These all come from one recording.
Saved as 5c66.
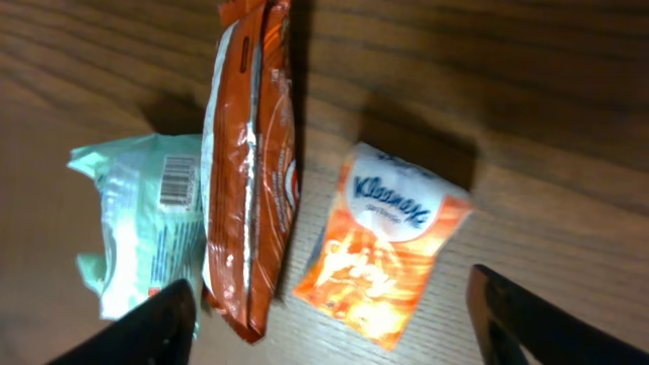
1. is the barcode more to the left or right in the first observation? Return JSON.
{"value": "left"}
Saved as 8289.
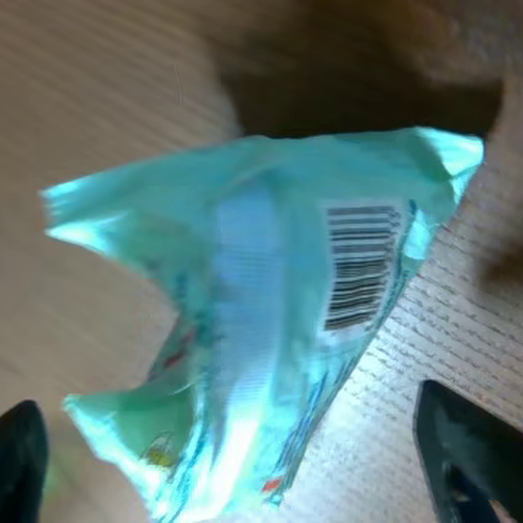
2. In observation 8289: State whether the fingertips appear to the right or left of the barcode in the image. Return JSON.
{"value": "left"}
